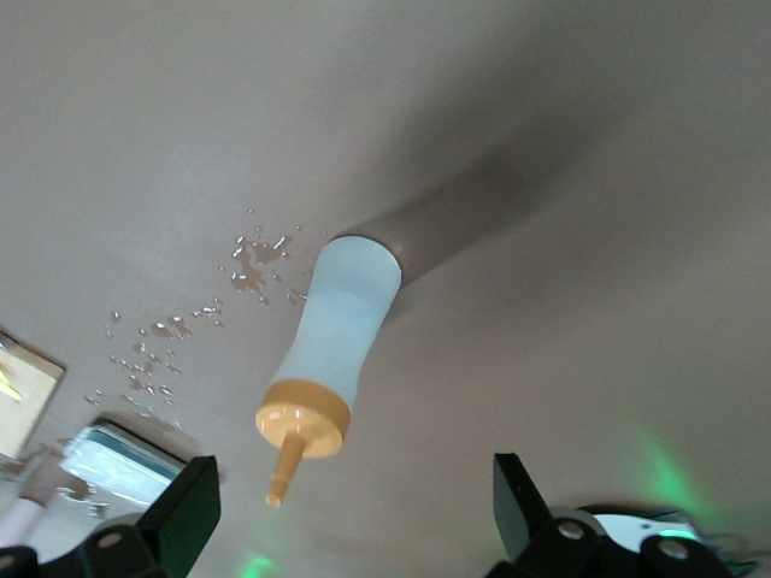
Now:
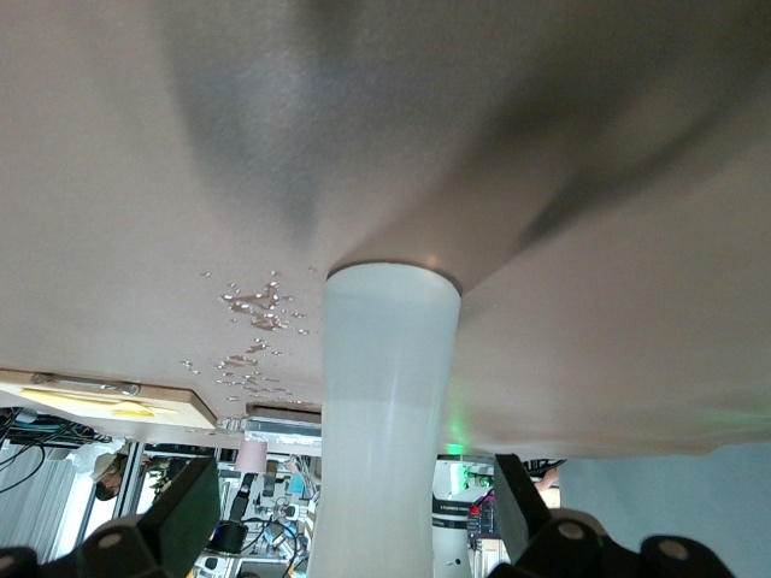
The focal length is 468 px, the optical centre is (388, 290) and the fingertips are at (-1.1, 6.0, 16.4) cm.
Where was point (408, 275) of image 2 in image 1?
[381, 254]
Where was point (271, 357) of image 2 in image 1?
[208, 328]
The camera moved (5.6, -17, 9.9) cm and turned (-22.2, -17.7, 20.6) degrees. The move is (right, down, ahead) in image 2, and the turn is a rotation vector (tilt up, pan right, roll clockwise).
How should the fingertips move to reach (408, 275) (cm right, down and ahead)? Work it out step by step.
In image 1: (381, 254)
Lens distortion: small
Corrected for the turn = (381, 254) rotated by (22.2, 17.7, -20.6) degrees = (485, 30)
Shift in y = 30 - 275 = -245 px
Pixels from centre = 30 - 290 = -260 px
Depth = (focal length * move down - pixels from centre * move ahead) / shift = (468 * (-17) - (-260) * 9.9) / (-245) = (-7956 - (-2574)) / (-245) = -5382 / (-245) = 22.0 cm
Right of the camera = (x - centre x) * depth / focal length = (408 - 388) * 22.0 / 468 = 0.9 cm
Down from the camera = (y - centre y) * depth / focal length = (275 - 290) * 22.0 / 468 = -0.7 cm
Offset = (right, down, depth) - fingertips = (0.9, -0.7, 22.0) - (-1.1, 6.0, 16.4) = (2.0, -6.7, 5.6) cm
Between the fingers? no
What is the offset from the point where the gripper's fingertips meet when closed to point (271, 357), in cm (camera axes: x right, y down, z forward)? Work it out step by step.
In image 1: (208, 328)
Lens distortion: small
Corrected for the turn = (208, 328) rotated by (22.2, 17.7, -20.6) degrees = (348, 182)
Shift in y = 182 - 357 = -175 px
Pixels from centre = 182 - 290 = -108 px
Depth = (focal length * move down - pixels from centre * move ahead) / shift = (468 * (-17) - (-108) * 9.9) / (-175) = (-7956 - (-1069.2)) / (-175) = -6886.8 / (-175) = 39.4 cm
Right of the camera = (x - centre x) * depth / focal length = (271 - 388) * 39.4 / 468 = -9.8 cm
Down from the camera = (y - centre y) * depth / focal length = (357 - 290) * 39.4 / 468 = 5.6 cm
Offset = (right, down, depth) - fingertips = (-9.8, 5.6, 39.4) - (-1.1, 6.0, 16.4) = (-8.7, -0.4, 23.0) cm
Between the fingers? no
